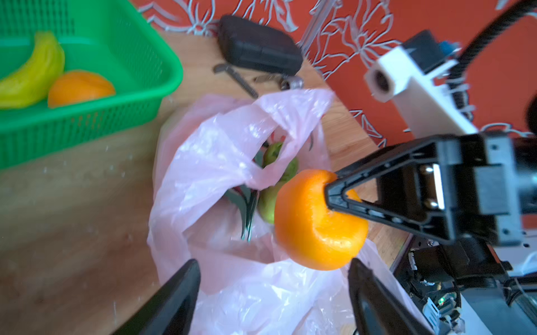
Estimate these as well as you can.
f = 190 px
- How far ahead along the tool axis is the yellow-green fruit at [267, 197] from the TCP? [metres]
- About 0.179 metres along the axis.
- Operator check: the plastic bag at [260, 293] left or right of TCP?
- Left, that's it.
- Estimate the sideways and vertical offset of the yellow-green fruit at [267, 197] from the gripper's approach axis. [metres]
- It's 0.005 metres left and 0.091 metres down in the gripper's frame.
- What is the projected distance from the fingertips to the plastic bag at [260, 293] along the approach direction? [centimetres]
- The plastic bag at [260, 293]: 5.6 centimetres.
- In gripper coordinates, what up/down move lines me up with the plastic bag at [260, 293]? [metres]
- The TCP, moving up or down in the gripper's frame to center on the plastic bag at [260, 293], needs to go 0.115 metres down.
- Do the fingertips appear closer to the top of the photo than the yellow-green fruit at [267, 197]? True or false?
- False.
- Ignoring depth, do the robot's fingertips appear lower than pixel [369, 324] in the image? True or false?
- False.
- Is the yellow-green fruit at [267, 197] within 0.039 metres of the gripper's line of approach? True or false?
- false
